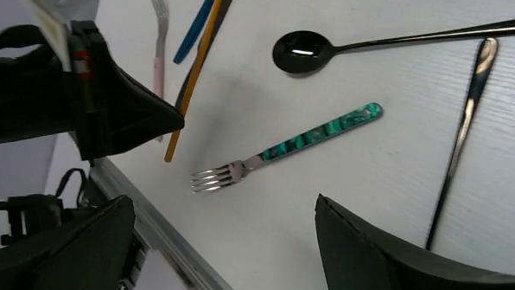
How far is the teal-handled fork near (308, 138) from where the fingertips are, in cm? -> ~16.8cm
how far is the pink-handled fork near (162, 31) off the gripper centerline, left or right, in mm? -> Left by 104mm
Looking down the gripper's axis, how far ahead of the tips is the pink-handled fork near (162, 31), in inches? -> ~14.5in
